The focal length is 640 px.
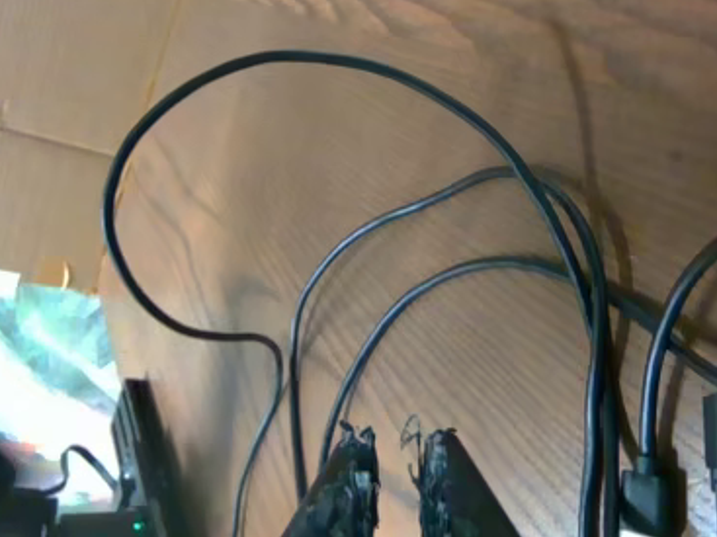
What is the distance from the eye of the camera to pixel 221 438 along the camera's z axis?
47.2 centimetres

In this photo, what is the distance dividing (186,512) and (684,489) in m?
0.416

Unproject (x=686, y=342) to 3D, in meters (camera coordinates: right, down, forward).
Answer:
(0.099, 0.022, 0.187)

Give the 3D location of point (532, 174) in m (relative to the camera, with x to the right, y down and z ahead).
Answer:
(0.069, -0.037, 0.247)

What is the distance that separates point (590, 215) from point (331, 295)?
180 millimetres

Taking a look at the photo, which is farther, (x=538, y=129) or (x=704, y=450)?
(x=538, y=129)

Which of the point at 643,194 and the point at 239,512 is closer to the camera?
the point at 643,194

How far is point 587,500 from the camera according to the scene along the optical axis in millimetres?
202

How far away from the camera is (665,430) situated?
0.617 ft

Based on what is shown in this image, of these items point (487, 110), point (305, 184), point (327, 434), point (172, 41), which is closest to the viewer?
point (487, 110)

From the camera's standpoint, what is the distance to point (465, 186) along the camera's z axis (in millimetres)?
285

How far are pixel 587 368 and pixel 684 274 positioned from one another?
0.153 ft

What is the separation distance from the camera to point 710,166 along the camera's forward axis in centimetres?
19.0

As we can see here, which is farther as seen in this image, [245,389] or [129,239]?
[129,239]

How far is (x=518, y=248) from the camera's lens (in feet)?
0.827

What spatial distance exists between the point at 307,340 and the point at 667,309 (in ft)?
0.771

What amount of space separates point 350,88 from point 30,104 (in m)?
0.618

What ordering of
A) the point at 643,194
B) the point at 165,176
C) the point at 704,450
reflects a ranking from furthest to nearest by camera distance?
the point at 165,176 → the point at 643,194 → the point at 704,450

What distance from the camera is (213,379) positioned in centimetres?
50.4

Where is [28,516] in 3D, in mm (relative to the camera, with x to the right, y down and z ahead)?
(-216, 163, 424)

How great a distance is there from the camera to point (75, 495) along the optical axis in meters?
0.481

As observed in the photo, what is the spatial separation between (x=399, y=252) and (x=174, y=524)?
309 mm

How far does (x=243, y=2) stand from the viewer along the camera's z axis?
0.608 meters
